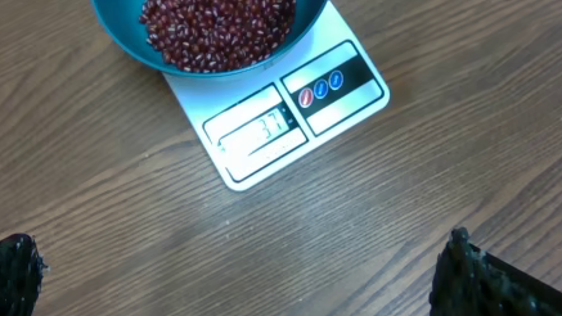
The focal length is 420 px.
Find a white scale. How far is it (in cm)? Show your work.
Position in the image: (265, 114)
Edge pixels: (200, 136), (359, 45)
Span in pixels = √((359 − 200)² + (136 − 45)²) = 183 px
True span ≈ 15.0 cm
Distance = focal length × true span ÷ span in pixels = 420 × 15.0 ÷ 183 = 34.4 cm
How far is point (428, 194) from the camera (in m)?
0.331
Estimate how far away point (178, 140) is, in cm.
35.4
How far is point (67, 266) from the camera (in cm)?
33.4
